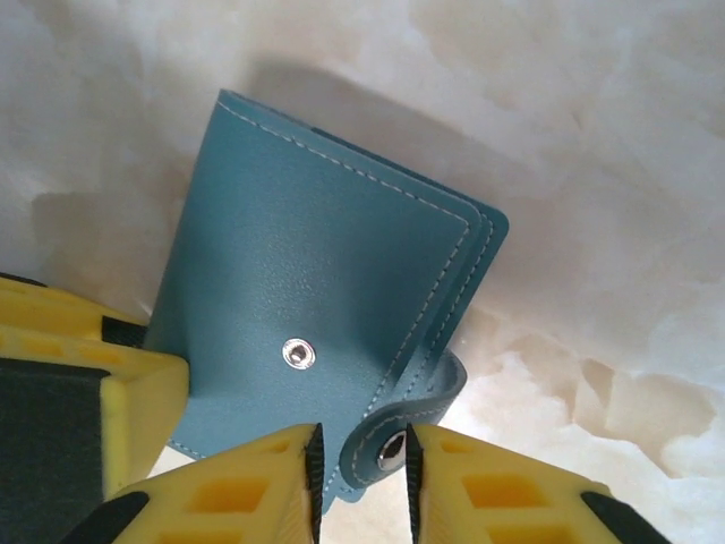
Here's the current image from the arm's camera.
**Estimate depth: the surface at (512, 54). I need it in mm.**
around 109 millimetres

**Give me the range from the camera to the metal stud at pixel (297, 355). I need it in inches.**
around 5 inches

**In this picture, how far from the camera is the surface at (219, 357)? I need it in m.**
around 0.12 metres

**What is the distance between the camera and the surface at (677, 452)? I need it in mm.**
around 129 millimetres

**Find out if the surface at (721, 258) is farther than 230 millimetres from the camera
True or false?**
false

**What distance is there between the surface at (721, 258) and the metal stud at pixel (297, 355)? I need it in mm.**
around 113 millimetres

